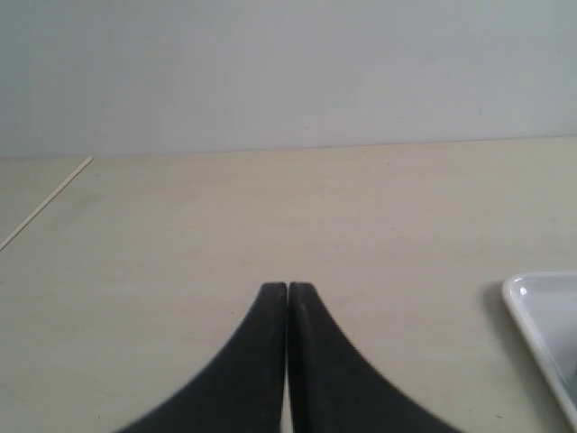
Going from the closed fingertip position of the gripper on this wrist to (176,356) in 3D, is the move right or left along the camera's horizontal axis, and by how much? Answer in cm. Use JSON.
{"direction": "left", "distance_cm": 9.0}

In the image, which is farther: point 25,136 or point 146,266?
point 25,136

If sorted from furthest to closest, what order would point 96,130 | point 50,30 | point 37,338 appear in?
point 96,130 → point 50,30 → point 37,338

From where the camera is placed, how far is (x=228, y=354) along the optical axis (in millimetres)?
80

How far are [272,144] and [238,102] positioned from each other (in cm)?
8.4

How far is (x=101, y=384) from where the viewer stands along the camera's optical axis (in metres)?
0.341

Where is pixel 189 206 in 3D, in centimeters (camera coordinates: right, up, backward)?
(-12.3, -1.2, -56.5)

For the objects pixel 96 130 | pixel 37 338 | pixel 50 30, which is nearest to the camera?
pixel 37 338

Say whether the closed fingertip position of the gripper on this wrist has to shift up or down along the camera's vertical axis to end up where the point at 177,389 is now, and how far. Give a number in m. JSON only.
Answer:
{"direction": "down", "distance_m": 0.111}

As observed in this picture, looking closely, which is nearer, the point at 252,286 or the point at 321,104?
the point at 252,286

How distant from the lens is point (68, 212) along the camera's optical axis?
0.576 m

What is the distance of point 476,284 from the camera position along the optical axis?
0.400 meters

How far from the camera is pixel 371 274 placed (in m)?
0.422

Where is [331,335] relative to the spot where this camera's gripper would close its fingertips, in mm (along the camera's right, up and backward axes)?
(7, 4, 31)

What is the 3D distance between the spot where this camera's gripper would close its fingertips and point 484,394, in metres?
0.252

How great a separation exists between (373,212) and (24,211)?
0.451 metres

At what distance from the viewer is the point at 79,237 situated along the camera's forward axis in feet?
1.714

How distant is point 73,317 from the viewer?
407mm

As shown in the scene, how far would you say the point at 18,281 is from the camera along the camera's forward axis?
459 millimetres

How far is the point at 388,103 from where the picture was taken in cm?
64.3

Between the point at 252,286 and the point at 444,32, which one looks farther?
the point at 444,32

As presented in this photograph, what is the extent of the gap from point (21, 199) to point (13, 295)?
22.1 cm

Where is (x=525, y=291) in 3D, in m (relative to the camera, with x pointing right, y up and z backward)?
(0.203, -0.081, -0.382)

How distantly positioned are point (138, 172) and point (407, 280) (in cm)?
43.4

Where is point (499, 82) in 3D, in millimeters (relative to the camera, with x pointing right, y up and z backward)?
(293, 157, -616)

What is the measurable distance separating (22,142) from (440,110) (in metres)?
0.653

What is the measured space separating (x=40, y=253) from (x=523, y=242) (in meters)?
0.515
